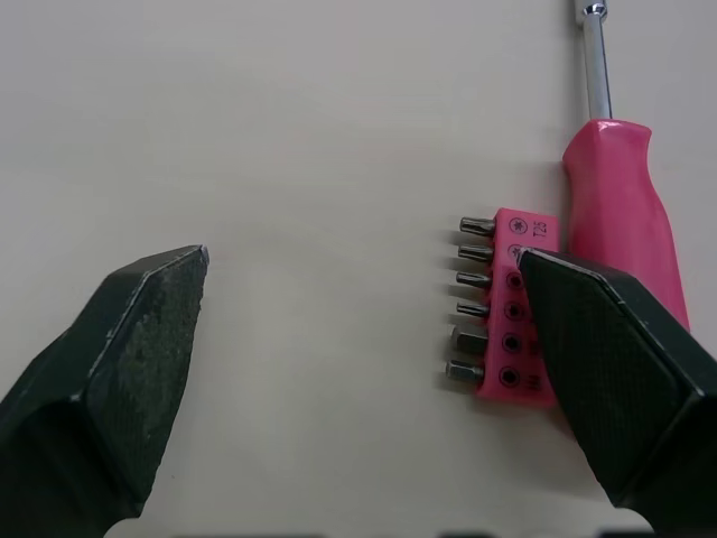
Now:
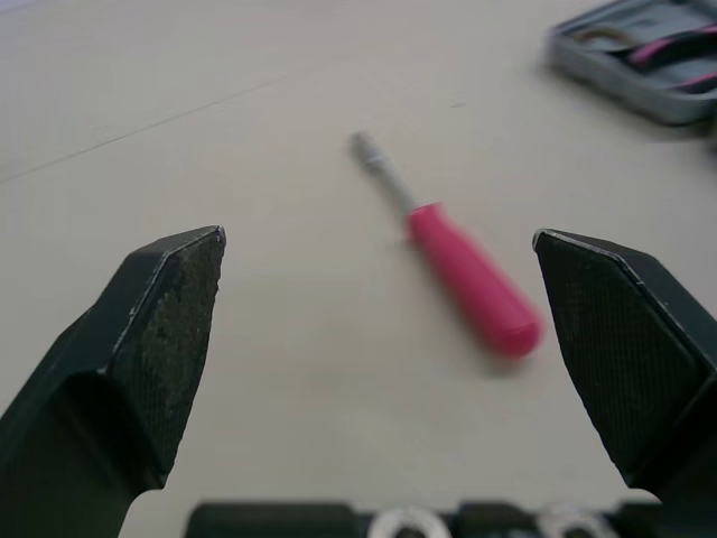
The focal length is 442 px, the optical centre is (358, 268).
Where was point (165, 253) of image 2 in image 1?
on the gripper
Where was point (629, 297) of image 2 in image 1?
on the gripper
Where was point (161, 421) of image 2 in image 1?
on the gripper
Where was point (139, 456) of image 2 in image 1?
on the gripper
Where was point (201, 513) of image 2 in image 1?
on the gripper
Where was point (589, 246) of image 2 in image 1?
on the gripper
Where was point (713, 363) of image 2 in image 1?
on the gripper
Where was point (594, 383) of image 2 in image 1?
on the gripper
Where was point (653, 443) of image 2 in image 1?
on the gripper
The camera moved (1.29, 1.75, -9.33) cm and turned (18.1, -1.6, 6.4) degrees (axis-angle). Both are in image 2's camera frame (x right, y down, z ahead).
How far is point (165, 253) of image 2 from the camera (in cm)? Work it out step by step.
In image 1: it moves with the camera, so can't triangulate
Estimated depth ≈ 7.0 cm
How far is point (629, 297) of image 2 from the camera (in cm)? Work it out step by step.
In image 1: it moves with the camera, so can't triangulate
Estimated depth ≈ 6.7 cm
